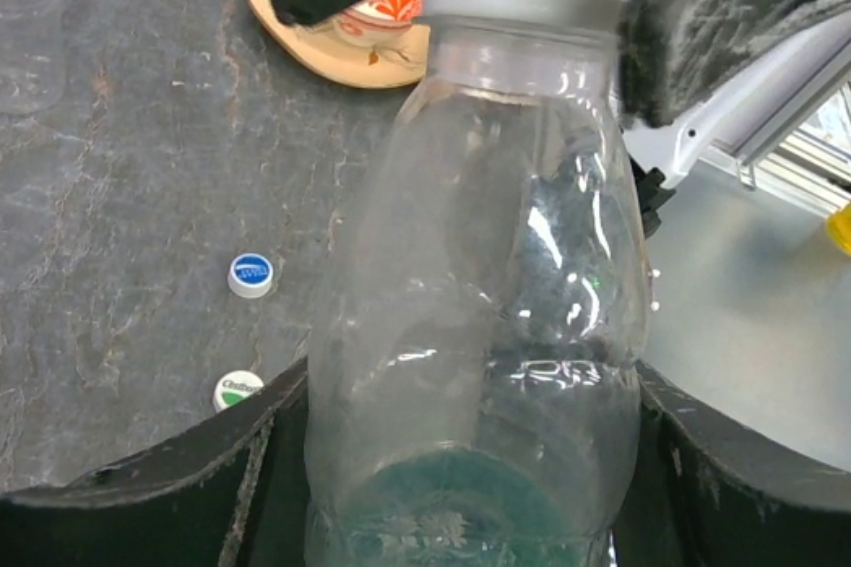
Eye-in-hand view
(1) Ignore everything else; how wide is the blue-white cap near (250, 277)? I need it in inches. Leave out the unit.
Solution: 1.2
